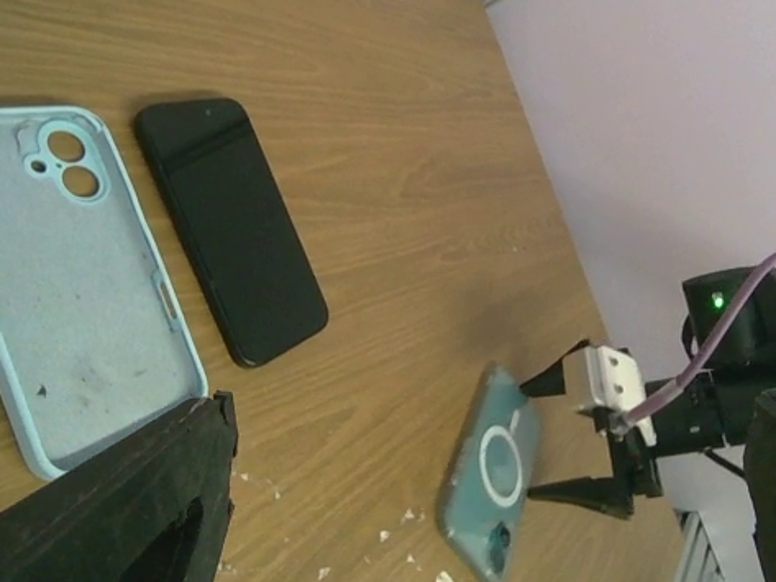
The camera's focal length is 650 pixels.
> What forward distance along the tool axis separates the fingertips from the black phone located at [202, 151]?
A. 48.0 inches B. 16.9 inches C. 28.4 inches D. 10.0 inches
D. 10.0 inches
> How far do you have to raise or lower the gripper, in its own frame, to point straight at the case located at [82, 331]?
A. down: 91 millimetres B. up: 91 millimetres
A. down: 91 millimetres
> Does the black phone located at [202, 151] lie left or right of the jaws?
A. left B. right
A. left
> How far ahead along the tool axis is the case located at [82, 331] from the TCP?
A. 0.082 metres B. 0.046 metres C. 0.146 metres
C. 0.146 metres
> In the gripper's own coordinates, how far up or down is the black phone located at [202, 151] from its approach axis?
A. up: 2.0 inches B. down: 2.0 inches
B. down: 2.0 inches
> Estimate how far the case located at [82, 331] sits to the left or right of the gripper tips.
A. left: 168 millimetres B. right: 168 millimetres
A. left: 168 millimetres
